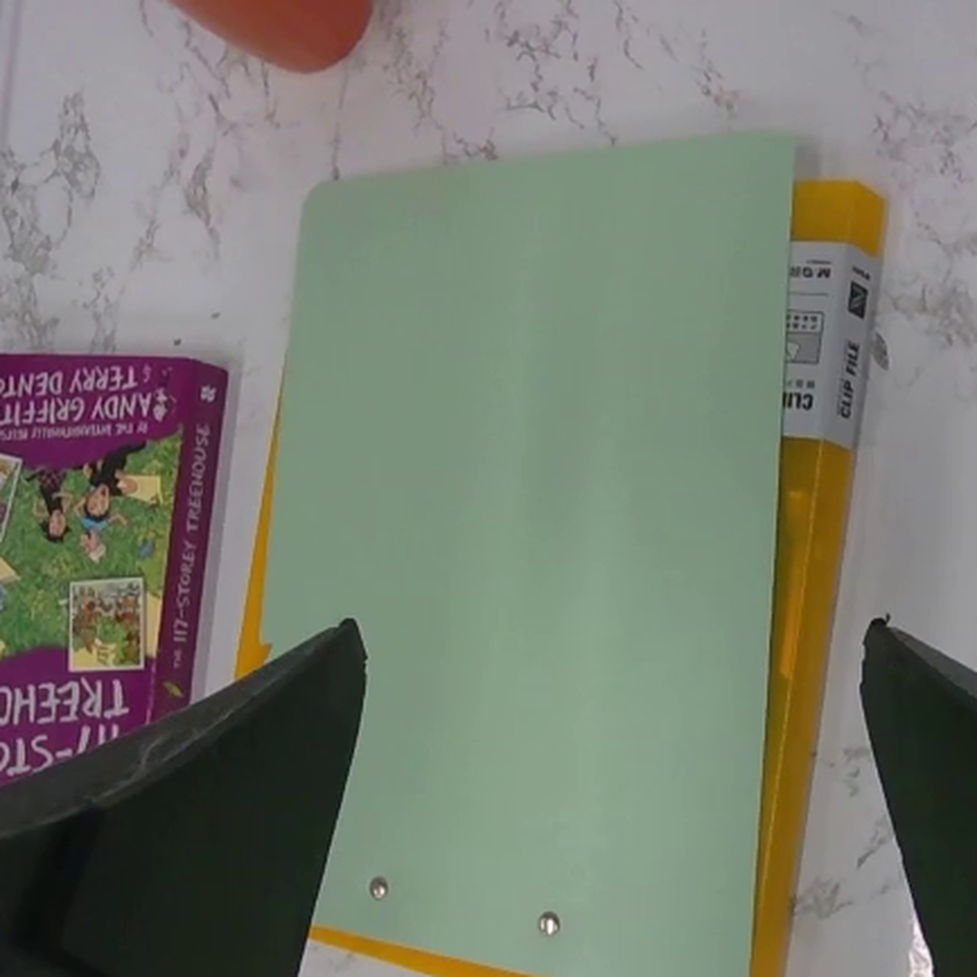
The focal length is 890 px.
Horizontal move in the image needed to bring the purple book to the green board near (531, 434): right.
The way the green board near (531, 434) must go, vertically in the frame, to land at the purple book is down.
